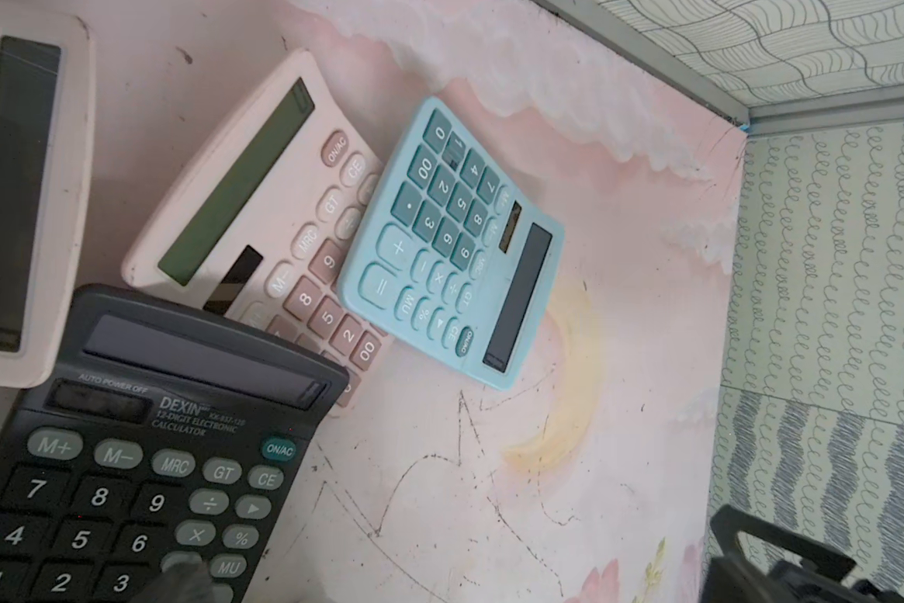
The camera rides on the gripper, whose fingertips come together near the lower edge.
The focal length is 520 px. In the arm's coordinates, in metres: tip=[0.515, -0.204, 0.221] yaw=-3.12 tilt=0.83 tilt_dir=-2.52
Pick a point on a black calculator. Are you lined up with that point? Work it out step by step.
Black calculator: pixel (139, 473)
Going straight down, the gripper lands at: (189, 410)
Offset right in the image ≈ -0.018 m
Offset up in the image ≈ -0.023 m
Image right, in the arm's axes = (cos(yaw), sin(yaw)) = (cos(-3.12), sin(-3.12)) = (-1.000, -0.022)
Image up, in the arm's axes = (-sin(yaw), cos(yaw)) = (0.022, -1.000)
Move = offset right × image right + offset up × image up = -0.018 × (-1.000, -0.022) + (-0.023) × (0.022, -1.000) = (0.017, 0.023) m
Goal = tip + move = (0.515, -0.204) + (0.017, 0.023) = (0.532, -0.181) m
Distance to move = √(0.017² + 0.023²) = 0.029 m
Lined up (within 0.02 m)? 0.029 ≥ 0.02, so no
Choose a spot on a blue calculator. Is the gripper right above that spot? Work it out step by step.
Blue calculator: pixel (455, 256)
Going straight down, the gripper lands at: (189, 410)
Offset right in the image ≈ 0.141 m
Offset up in the image ≈ 0.063 m
Image right, in the arm's axes = (cos(yaw), sin(yaw)) = (cos(-3.12), sin(-3.12)) = (-1.000, -0.022)
Image up, in the arm's axes = (-sin(yaw), cos(yaw)) = (0.022, -1.000)
Move = offset right × image right + offset up × image up = 0.141 × (-1.000, -0.022) + 0.063 × (0.022, -1.000) = (-0.140, -0.066) m
Goal = tip + move = (0.515, -0.204) + (-0.140, -0.066) = (0.375, -0.270) m
Distance to move = √((-0.140)² + (-0.066)²) = 0.155 m
Lined up (within 0.02 m)? 0.155 ≥ 0.02, so no
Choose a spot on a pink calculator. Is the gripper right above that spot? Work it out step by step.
Pink calculator: pixel (247, 233)
Going straight down, the gripper lands at: (189, 410)
Offset right in the image ≈ 0.024 m
Offset up in the image ≈ 0.071 m
Image right, in the arm's axes = (cos(yaw), sin(yaw)) = (cos(-3.12), sin(-3.12)) = (-1.000, -0.022)
Image up, in the arm's axes = (-sin(yaw), cos(yaw)) = (0.022, -1.000)
Move = offset right × image right + offset up × image up = 0.024 × (-1.000, -0.022) + 0.071 × (0.022, -1.000) = (-0.022, -0.072) m
Goal = tip + move = (0.515, -0.204) + (-0.022, -0.072) = (0.493, -0.276) m
Distance to move = √((-0.022)² + (-0.072)²) = 0.075 m
Lined up (within 0.02 m)? 0.075 ≥ 0.02, so no
